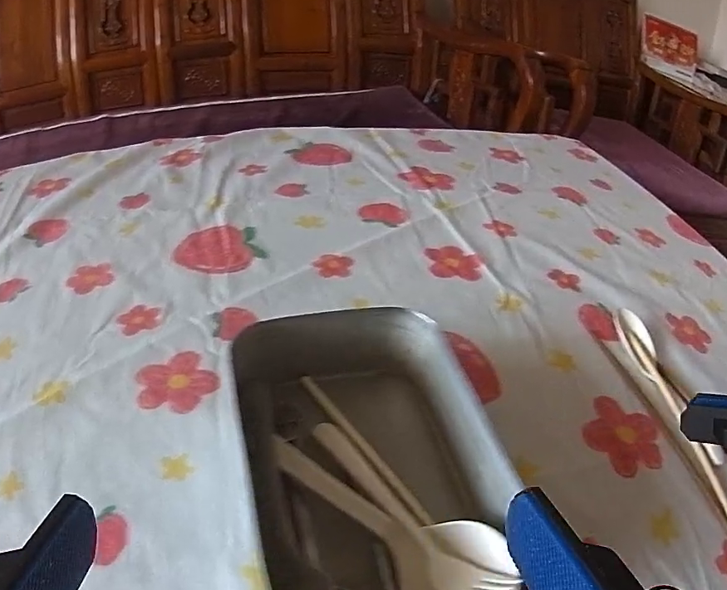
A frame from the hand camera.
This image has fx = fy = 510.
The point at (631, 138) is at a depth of 1283 millimeters.
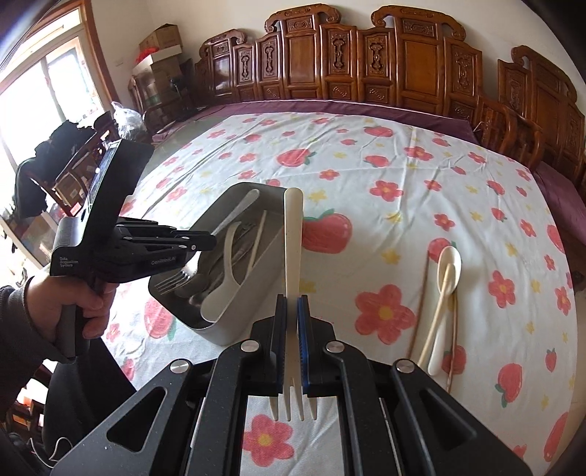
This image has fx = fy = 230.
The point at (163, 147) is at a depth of 736 millimeters.
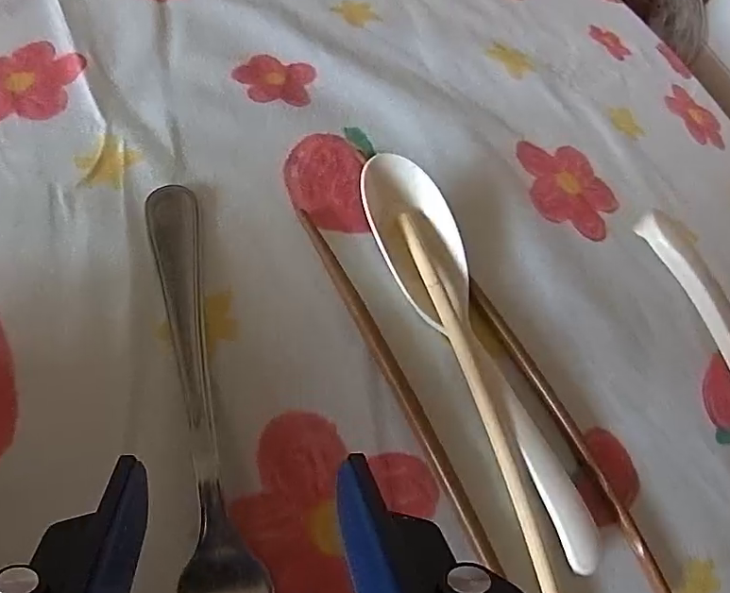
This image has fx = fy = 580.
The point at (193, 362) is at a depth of 167 millimeters.
